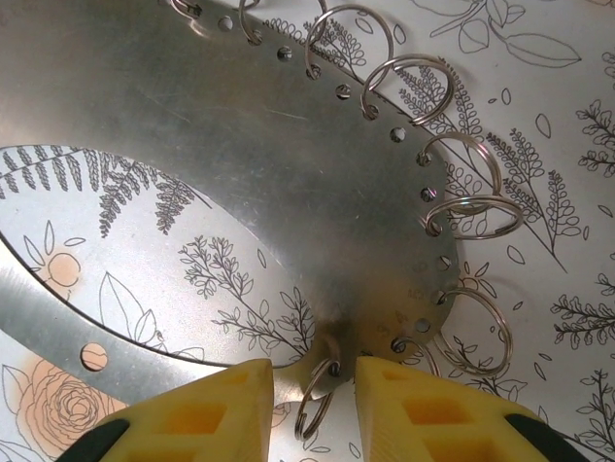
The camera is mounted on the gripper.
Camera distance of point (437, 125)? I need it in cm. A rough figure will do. about 11 centimetres
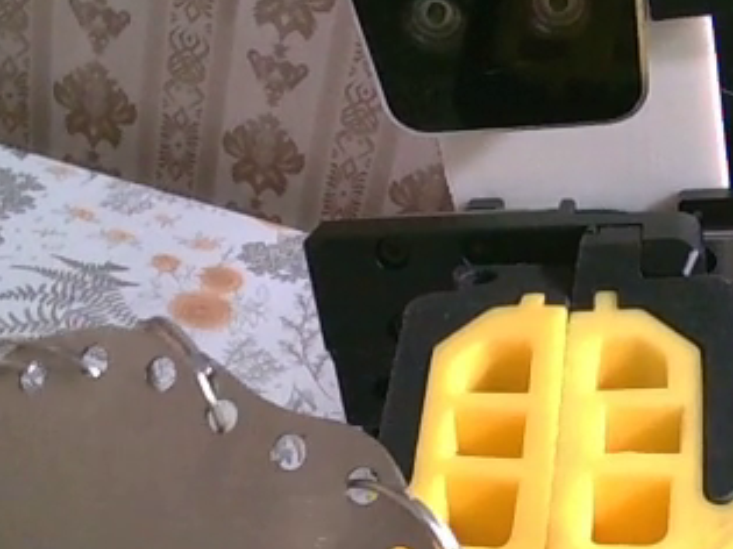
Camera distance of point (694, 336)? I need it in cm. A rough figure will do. about 12 centimetres
